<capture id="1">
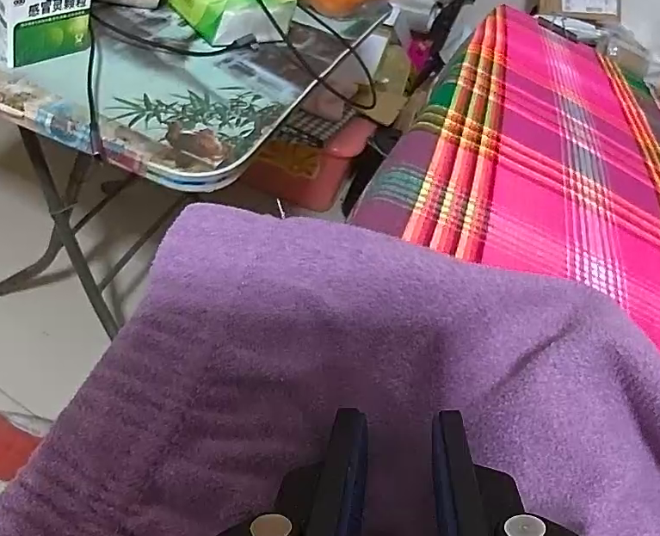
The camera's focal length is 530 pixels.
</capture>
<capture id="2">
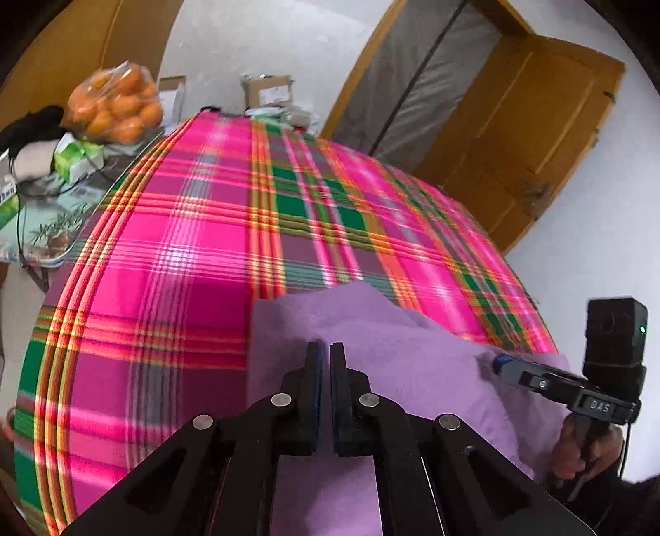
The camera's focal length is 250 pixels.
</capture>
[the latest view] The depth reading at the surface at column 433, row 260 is 0.327 m.
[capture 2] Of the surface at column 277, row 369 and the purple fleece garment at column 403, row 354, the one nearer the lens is the surface at column 277, row 369.
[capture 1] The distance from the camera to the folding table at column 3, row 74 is 0.402 m.
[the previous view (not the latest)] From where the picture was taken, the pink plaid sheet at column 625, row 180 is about 0.283 m away.
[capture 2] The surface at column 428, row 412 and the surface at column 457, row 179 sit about 1.541 m from each other.
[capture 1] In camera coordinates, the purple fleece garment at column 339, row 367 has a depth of 0.128 m.
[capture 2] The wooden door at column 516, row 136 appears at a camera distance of 0.877 m.
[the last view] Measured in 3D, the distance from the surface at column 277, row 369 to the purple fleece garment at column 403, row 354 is 0.087 m.
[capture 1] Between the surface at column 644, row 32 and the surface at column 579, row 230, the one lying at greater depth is the surface at column 644, row 32.
